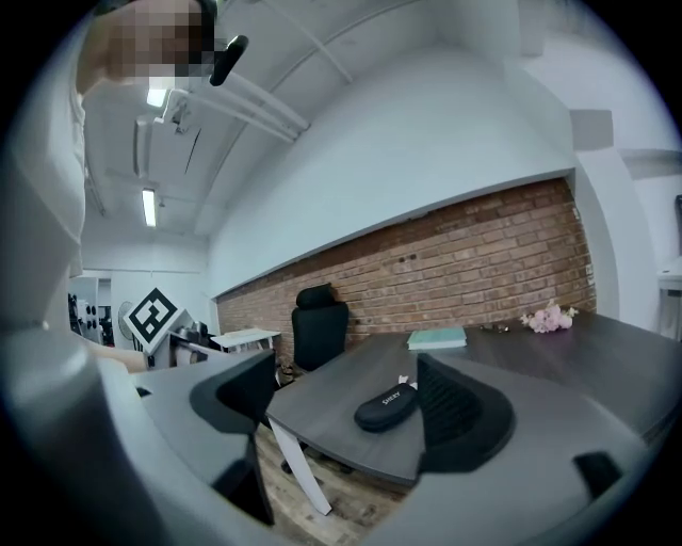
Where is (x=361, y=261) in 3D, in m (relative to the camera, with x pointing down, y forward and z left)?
(-0.080, 1.092, -0.121)

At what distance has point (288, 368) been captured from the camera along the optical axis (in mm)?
954

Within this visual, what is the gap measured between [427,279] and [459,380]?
2.979 feet

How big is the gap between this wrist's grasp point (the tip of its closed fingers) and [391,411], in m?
0.299

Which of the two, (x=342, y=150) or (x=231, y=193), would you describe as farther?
(x=231, y=193)

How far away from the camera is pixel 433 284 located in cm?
83.0

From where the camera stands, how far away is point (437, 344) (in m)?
0.583

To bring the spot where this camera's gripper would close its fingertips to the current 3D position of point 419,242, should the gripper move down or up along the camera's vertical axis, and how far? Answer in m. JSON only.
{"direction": "up", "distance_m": 0.234}

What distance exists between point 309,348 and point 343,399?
761mm

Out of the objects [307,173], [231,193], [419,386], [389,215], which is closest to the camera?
[419,386]

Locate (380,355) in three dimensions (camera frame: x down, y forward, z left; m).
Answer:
(0.358, 0.645, -0.160)

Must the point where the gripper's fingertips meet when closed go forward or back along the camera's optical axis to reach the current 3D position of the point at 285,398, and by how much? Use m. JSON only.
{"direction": "forward", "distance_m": 0.305}

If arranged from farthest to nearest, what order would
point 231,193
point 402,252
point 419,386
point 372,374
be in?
point 231,193
point 402,252
point 372,374
point 419,386

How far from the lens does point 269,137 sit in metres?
1.611

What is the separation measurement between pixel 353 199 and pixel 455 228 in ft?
2.103

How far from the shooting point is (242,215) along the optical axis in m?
2.065

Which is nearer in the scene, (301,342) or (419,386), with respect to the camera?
(419,386)

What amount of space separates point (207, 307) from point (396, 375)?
4288 millimetres

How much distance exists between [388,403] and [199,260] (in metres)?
4.658

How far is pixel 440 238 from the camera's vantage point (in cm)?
81.2

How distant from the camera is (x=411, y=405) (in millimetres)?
286

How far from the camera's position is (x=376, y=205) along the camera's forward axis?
89.5 centimetres

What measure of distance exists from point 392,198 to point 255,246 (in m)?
1.606

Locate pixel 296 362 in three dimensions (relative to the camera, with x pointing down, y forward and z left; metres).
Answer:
(0.650, 1.066, 0.348)

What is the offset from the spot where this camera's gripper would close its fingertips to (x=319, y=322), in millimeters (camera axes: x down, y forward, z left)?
(295, 993, 170)

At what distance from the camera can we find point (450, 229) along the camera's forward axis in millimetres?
780

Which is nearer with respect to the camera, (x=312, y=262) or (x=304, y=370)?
(x=304, y=370)
